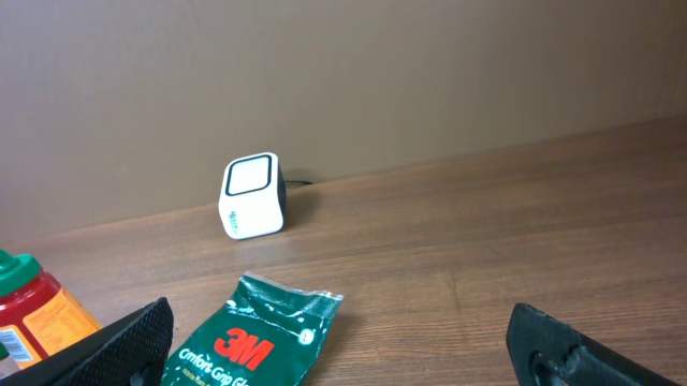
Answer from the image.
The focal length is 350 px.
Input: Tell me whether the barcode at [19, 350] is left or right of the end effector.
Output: Looks like left.
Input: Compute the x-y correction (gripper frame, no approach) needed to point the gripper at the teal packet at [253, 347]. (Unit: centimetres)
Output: It's 7.8 centimetres left and 18.3 centimetres down in the gripper's frame.
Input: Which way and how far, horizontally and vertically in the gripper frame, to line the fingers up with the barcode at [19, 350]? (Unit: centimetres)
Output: To line the gripper up with the barcode at [19, 350] in its own frame, it should move 22.1 centimetres left and 12.7 centimetres down.
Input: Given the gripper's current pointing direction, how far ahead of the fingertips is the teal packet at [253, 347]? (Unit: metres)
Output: 0.150 metres or so.
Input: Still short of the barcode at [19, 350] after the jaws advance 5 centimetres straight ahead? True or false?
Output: True.
